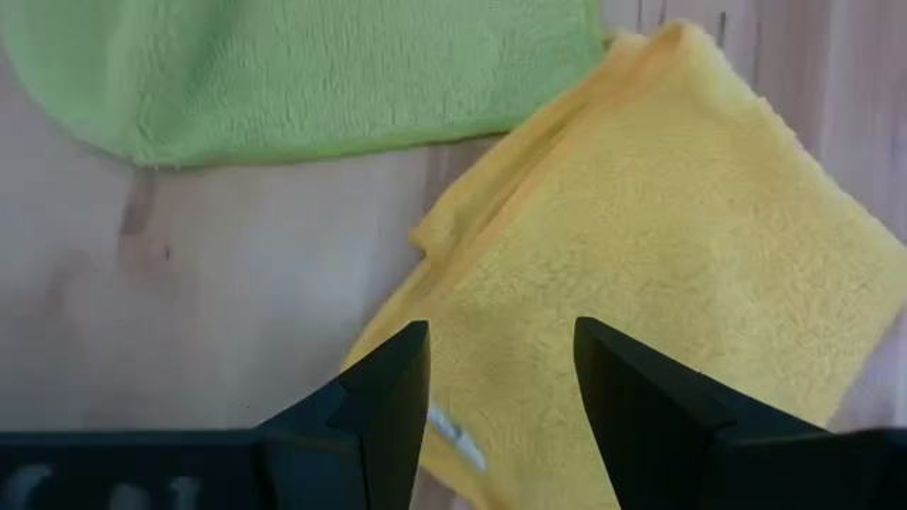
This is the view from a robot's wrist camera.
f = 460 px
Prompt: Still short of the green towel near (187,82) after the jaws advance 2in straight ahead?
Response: Yes

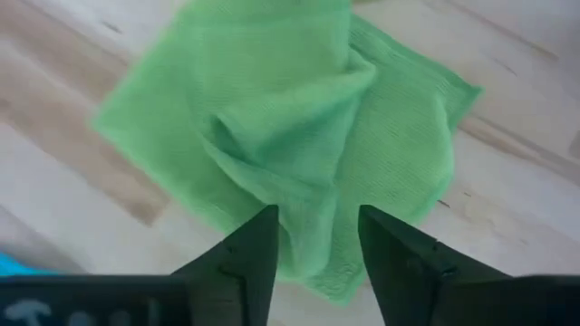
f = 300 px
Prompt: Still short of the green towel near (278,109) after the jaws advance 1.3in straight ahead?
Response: Yes

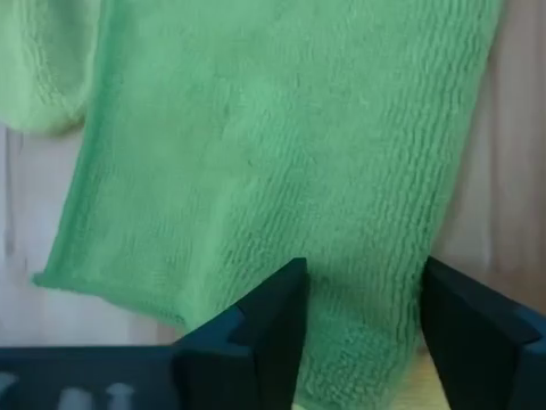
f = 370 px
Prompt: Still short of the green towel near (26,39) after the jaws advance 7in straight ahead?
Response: No

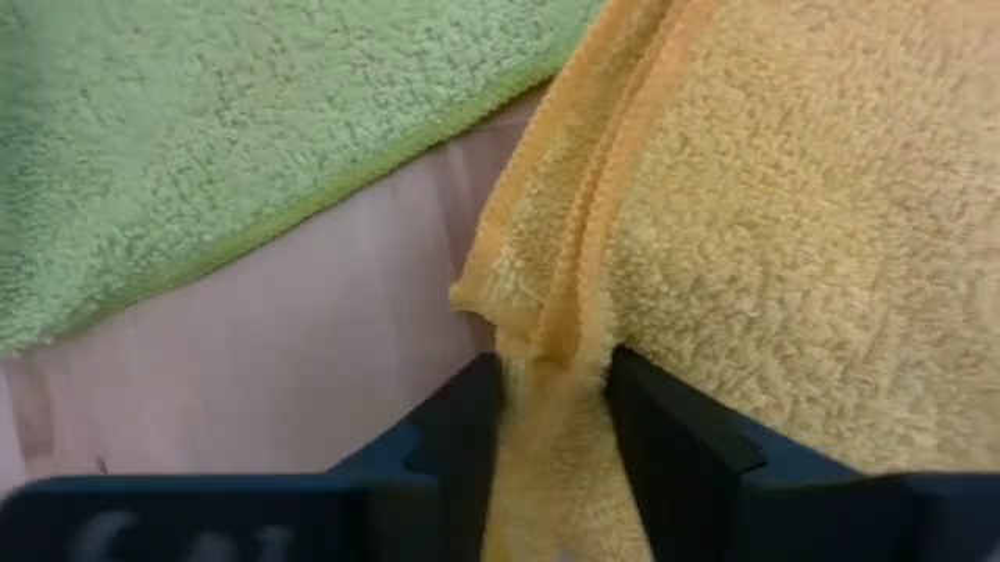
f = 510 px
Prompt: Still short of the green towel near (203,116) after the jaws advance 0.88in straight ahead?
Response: No

